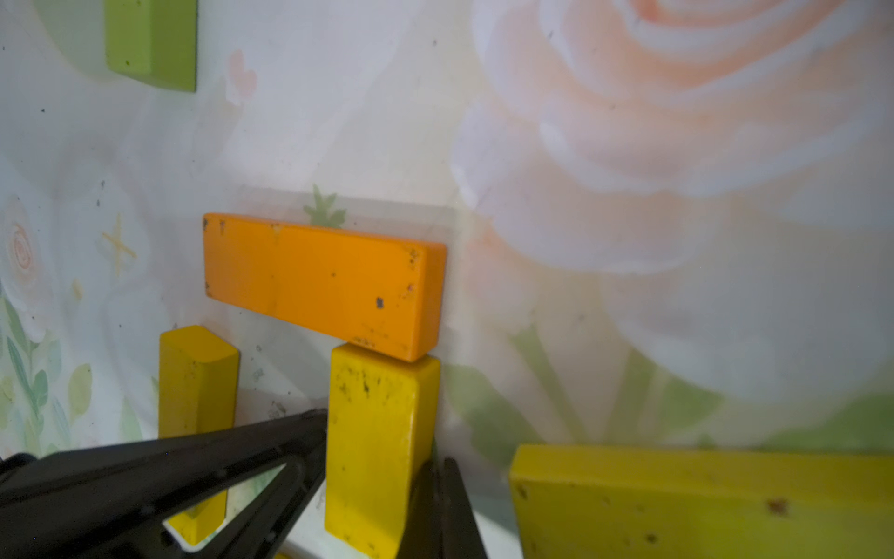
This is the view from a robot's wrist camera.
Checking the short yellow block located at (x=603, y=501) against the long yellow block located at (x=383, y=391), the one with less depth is the short yellow block.
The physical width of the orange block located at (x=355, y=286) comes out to 29 millimetres.
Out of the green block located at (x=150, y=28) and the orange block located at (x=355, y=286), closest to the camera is the orange block.
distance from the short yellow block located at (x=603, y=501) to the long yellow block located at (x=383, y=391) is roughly 57 millimetres
